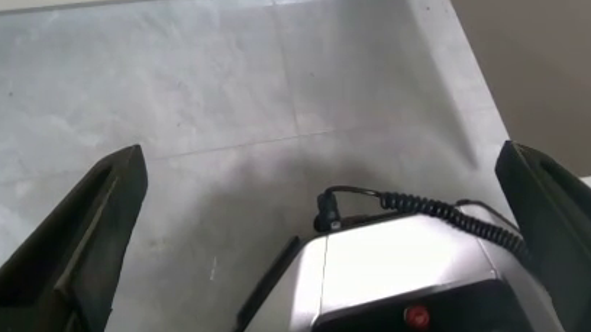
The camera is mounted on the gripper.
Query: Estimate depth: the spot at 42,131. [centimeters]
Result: Its depth is about 71.0 cm.
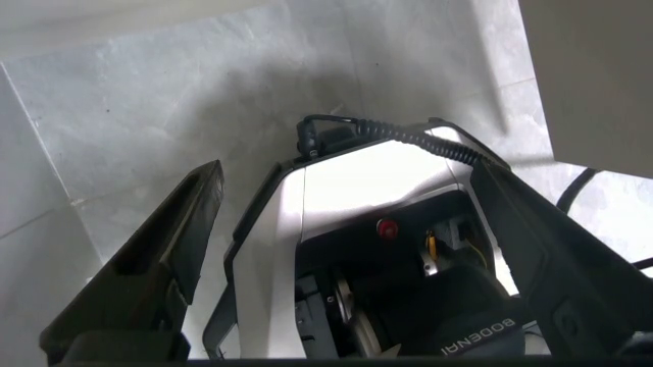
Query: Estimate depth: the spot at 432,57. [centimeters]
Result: Its depth is about 65.0 cm.
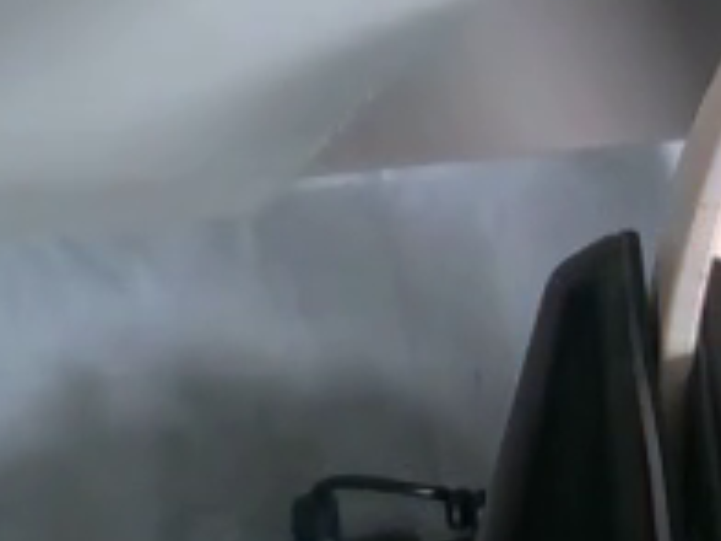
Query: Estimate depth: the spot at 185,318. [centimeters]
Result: Its depth is about 79.1 cm.
